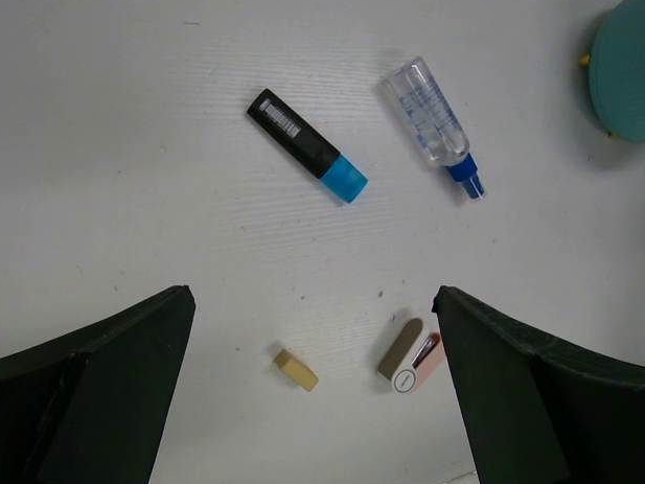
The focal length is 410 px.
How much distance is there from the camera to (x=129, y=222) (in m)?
0.285

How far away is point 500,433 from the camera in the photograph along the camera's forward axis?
0.096 metres

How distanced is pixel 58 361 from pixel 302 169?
25.7 cm

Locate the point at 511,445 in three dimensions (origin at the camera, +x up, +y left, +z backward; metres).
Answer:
(-0.046, -0.043, -0.090)

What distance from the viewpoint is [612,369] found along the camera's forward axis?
0.237 feet

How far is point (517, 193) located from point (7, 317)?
0.429m

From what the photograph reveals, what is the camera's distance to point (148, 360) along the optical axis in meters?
0.115

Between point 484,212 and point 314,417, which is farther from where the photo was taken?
point 484,212

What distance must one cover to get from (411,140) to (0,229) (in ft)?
1.002

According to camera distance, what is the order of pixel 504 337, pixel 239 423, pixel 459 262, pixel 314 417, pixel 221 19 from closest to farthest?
1. pixel 504 337
2. pixel 221 19
3. pixel 239 423
4. pixel 314 417
5. pixel 459 262

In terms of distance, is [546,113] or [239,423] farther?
[546,113]

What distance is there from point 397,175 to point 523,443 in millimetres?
286

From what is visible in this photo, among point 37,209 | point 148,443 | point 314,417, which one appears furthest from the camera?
point 314,417

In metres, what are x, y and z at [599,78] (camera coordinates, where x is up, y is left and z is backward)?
(0.156, -0.265, -0.385)

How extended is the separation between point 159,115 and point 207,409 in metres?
0.221

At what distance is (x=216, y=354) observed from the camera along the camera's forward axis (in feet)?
1.031

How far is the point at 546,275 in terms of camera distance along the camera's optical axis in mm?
421

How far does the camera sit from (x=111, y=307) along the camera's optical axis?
0.940 ft

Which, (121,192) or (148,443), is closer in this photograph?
(148,443)

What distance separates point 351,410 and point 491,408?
0.280 metres

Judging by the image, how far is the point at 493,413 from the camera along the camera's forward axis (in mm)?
100

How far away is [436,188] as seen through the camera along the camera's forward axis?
1.198ft

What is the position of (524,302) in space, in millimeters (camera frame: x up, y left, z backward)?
(-62, -208, -414)
